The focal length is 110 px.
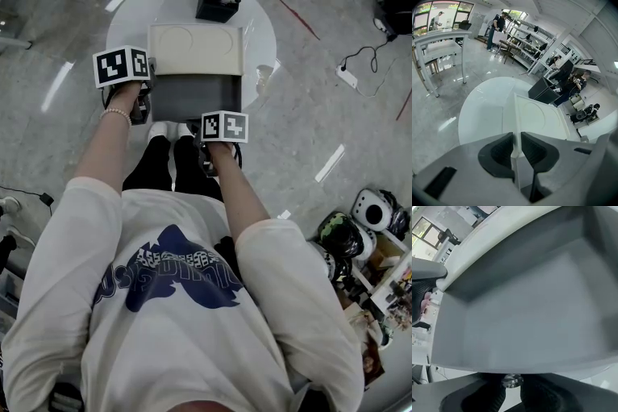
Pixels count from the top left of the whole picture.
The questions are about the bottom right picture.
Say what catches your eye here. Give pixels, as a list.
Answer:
- small metal knob (510, 381)

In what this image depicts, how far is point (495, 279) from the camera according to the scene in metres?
0.17

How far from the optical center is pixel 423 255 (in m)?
3.54

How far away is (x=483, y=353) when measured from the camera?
14.3 centimetres

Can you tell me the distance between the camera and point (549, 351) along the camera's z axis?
11.0cm

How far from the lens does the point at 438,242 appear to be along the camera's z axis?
12.299 feet

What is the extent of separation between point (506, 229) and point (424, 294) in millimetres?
168

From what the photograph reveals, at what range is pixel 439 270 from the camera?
15.3 cm

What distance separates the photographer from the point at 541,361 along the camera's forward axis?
109 millimetres

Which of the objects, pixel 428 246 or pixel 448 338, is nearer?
pixel 448 338

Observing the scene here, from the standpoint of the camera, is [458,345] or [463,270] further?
[458,345]

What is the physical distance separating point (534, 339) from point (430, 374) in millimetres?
2902

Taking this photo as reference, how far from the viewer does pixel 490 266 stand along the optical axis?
0.489 ft

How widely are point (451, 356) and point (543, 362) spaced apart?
0.482 ft

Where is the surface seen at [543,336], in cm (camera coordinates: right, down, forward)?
(3.3, 3.2, 11.8)

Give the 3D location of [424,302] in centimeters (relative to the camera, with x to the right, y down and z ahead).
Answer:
(-15.9, -1.4, 15.4)

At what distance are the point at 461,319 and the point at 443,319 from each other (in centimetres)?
3.2

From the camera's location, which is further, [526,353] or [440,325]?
[440,325]
